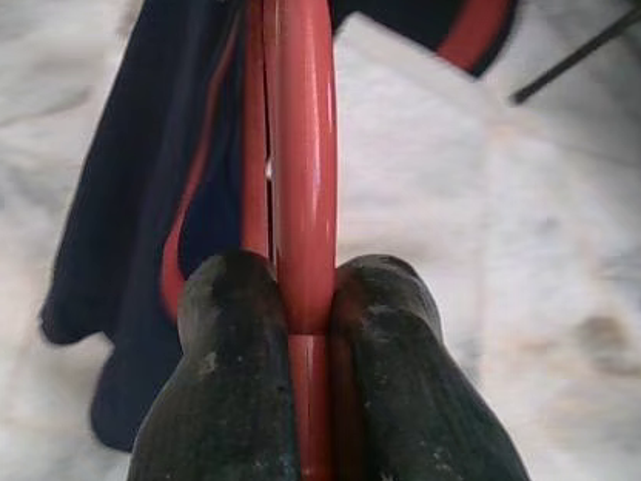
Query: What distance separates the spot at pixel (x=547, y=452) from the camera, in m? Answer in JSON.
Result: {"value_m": 0.883}
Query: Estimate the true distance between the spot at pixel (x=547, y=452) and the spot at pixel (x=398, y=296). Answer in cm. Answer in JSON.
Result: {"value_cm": 90.4}
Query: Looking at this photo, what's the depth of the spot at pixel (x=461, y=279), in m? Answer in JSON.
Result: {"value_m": 0.956}
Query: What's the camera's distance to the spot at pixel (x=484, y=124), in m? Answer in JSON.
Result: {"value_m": 1.112}
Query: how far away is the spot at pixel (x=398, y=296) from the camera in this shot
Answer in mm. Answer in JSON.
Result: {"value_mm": 80}
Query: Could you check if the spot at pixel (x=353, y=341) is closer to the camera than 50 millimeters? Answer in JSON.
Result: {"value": false}
